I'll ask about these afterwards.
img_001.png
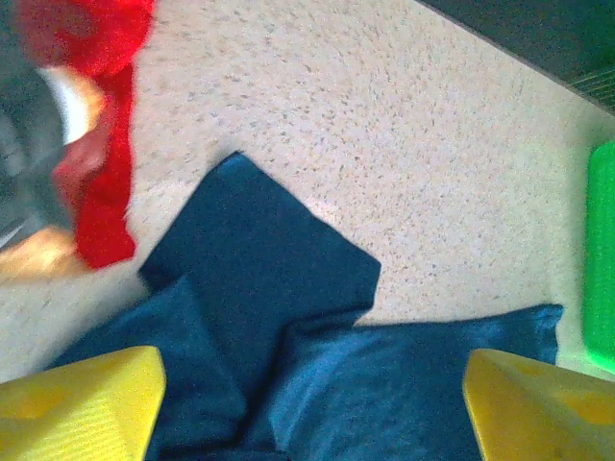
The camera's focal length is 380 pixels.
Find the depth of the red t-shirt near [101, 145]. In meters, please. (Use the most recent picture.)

0.195 m

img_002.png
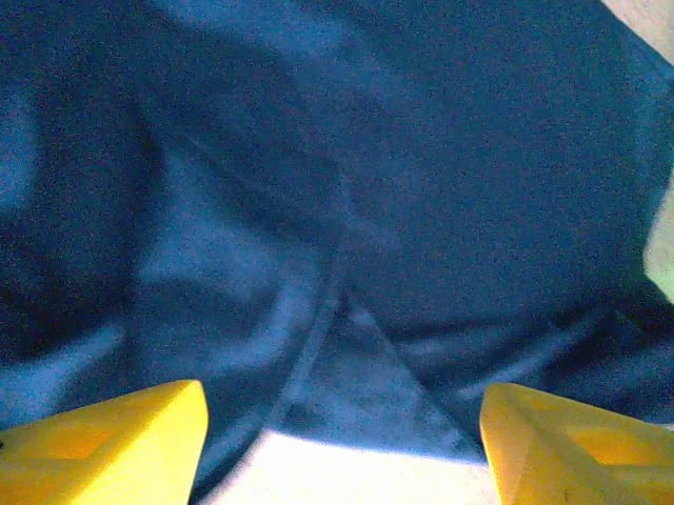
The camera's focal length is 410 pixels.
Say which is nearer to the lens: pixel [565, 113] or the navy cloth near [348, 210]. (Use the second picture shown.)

The navy cloth near [348, 210]

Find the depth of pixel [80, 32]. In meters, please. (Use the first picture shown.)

0.169 m

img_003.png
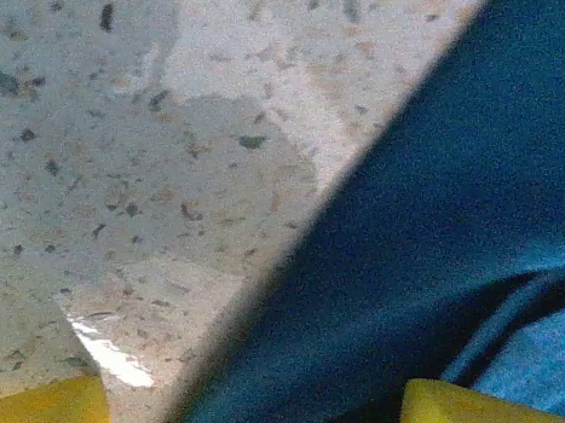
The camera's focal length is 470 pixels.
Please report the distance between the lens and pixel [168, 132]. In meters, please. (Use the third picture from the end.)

0.240 m

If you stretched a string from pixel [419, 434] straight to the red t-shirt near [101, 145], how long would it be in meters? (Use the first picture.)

0.352 m

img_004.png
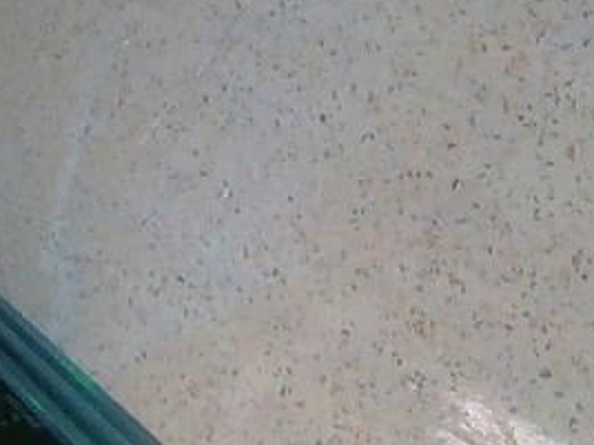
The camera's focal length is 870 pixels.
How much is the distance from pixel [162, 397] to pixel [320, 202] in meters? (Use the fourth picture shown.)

0.150 m

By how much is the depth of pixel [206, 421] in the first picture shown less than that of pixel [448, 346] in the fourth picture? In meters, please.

0.103 m

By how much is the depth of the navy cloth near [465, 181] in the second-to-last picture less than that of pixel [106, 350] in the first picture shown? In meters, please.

0.106 m

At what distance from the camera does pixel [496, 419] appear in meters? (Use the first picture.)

0.078 m

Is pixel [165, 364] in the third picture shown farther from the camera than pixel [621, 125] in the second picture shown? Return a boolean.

False

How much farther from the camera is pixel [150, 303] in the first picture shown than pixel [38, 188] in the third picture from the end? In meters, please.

0.057 m

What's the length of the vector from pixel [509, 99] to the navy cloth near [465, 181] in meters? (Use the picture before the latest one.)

0.017 m

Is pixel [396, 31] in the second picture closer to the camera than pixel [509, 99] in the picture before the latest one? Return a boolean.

False

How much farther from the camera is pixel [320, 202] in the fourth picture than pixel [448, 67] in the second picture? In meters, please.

0.146 m

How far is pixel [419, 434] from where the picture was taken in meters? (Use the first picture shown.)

0.346 m

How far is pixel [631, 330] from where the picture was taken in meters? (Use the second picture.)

0.304 m

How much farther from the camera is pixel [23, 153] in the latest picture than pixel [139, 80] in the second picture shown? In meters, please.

0.386 m

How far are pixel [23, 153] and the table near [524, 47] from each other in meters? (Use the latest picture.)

0.356 m

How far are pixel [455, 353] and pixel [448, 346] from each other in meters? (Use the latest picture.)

0.004 m

